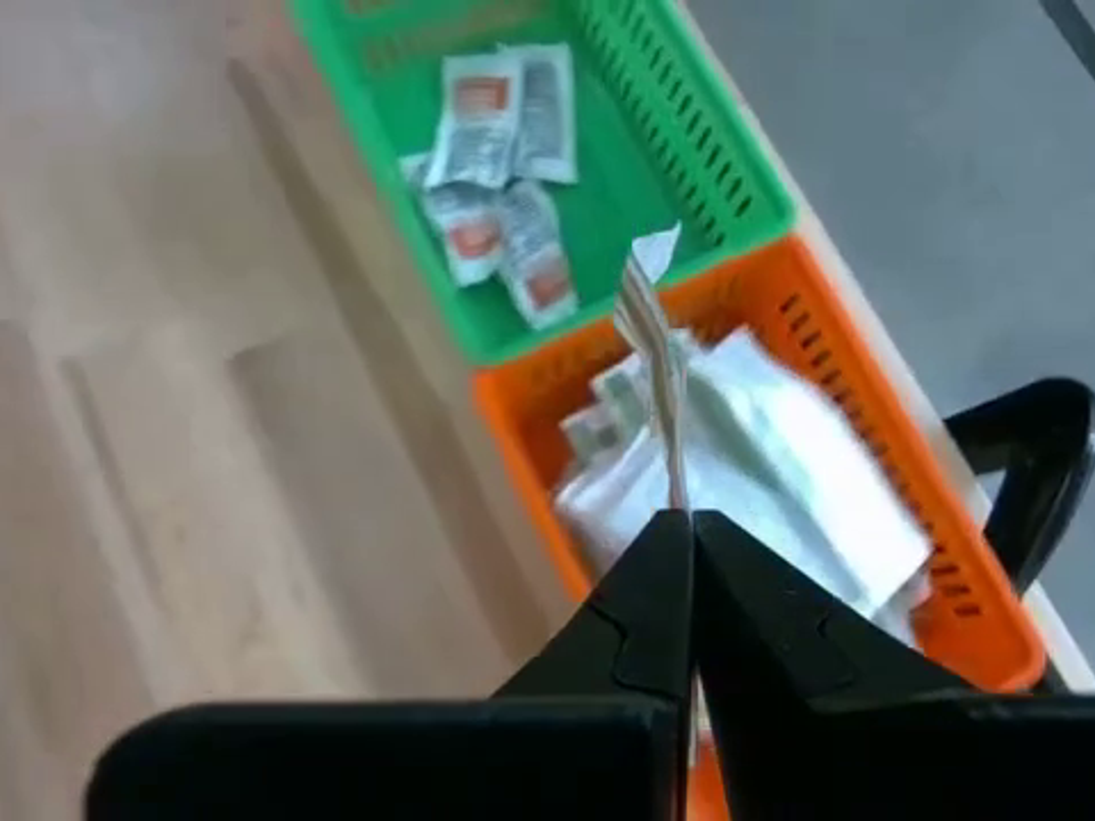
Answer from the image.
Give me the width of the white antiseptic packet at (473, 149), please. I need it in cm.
3.1
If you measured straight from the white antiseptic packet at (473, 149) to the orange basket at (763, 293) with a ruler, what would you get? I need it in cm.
12.1
